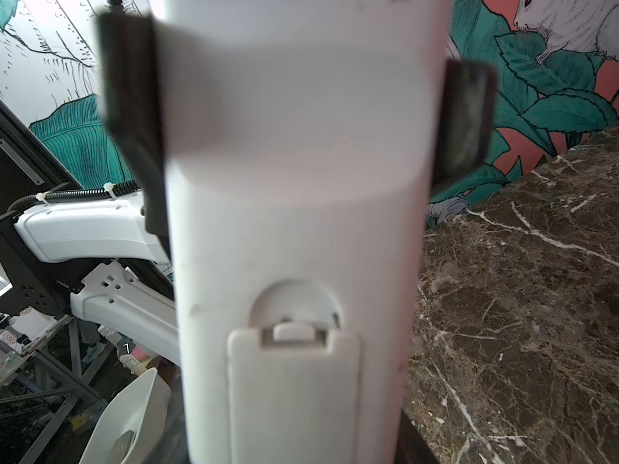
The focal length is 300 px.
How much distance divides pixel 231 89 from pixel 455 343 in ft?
1.39

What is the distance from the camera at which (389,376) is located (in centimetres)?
5.7

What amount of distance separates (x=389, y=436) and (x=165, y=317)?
0.37m

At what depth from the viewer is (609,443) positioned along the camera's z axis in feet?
0.82

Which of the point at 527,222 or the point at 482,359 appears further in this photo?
the point at 527,222

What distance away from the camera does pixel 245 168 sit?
1.86 inches

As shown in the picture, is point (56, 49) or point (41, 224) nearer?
point (41, 224)

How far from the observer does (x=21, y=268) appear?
0.31 metres

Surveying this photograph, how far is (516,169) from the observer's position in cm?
62.6

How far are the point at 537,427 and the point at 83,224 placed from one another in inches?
18.87

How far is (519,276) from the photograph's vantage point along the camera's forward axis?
0.41m

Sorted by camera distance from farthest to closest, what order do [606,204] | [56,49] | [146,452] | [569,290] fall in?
[56,49] > [606,204] > [569,290] > [146,452]

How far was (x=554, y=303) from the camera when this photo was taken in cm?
36.1

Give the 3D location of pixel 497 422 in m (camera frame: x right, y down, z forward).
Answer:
(0.183, 0.176, 0.301)

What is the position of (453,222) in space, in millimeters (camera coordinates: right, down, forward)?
(267, -16, 577)

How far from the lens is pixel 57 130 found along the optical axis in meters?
0.55

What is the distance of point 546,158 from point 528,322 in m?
0.41

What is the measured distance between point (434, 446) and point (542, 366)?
1.102 ft

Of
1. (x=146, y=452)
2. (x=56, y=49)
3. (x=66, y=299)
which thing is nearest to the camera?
(x=146, y=452)

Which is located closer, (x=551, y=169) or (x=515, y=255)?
(x=515, y=255)

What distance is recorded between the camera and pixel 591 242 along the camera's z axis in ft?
1.30

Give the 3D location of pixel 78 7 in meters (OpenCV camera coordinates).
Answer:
(-0.387, -0.350, 0.475)

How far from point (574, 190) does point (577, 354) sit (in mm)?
271
